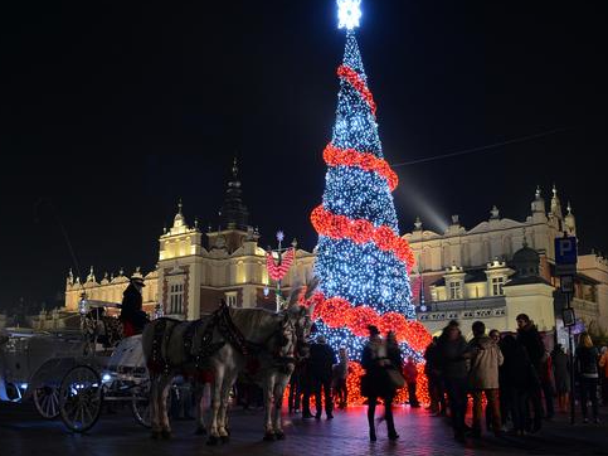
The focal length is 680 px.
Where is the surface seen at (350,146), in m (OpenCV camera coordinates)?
(1.61, -2.83, 23.77)

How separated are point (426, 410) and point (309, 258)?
2124 inches

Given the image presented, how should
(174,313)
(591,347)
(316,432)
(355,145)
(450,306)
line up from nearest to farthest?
(316,432), (591,347), (355,145), (450,306), (174,313)

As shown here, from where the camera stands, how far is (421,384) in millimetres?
21090

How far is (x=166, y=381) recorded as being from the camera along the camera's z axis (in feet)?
32.1

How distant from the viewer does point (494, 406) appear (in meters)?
10.6

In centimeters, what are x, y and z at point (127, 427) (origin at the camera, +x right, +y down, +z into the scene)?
(-293, 332, 1108)

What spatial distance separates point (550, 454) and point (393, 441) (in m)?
2.07

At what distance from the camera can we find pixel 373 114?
959 inches

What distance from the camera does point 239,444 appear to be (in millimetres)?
8722

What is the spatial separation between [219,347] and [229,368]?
323 mm

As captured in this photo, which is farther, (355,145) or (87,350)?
(355,145)

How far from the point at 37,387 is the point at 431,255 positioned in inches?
2169

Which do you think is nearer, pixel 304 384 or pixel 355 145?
pixel 304 384

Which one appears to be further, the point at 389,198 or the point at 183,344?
the point at 389,198

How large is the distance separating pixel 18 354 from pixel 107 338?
1.60 meters

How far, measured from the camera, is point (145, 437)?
9363 mm

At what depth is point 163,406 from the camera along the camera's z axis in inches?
375

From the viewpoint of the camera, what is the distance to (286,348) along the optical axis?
9.21m

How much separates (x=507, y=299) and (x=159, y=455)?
38609 millimetres

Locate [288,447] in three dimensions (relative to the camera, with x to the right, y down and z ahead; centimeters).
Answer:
(-19, 273, 841)

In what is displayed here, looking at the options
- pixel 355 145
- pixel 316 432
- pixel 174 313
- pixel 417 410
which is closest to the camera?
pixel 316 432

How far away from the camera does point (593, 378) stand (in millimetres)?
13153
